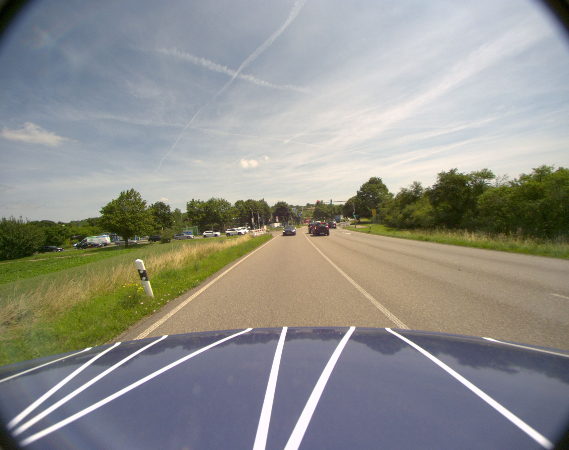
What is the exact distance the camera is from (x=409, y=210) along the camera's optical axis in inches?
1226

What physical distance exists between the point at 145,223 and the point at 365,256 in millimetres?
45719

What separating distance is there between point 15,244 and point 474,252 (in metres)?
57.1

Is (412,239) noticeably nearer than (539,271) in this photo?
No

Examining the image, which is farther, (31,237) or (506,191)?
(31,237)

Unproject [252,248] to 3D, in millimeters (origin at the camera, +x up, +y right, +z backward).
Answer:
(-1477, -2350, -14061)

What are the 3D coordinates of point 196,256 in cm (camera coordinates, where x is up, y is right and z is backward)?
(-145, -437, -979)

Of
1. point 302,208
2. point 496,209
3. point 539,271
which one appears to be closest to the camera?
point 539,271

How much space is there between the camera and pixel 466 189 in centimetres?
2193

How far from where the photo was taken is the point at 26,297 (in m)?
9.16

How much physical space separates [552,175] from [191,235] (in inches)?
2073

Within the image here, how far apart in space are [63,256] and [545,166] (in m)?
56.3

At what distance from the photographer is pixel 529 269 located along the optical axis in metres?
6.21

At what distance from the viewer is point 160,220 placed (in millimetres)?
57918

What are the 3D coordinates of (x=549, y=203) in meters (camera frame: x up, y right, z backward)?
(1.58, 17.58, -13.33)

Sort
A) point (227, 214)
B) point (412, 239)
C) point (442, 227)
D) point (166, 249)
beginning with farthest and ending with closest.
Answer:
point (227, 214) > point (166, 249) > point (442, 227) > point (412, 239)

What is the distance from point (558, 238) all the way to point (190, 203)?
72265 mm

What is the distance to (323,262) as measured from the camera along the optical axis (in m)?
8.47

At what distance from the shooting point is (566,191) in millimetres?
12884

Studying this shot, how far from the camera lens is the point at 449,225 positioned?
77.0 feet

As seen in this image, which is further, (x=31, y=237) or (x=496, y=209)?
(x=31, y=237)

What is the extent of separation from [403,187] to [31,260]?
194ft

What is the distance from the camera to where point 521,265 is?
6592 millimetres
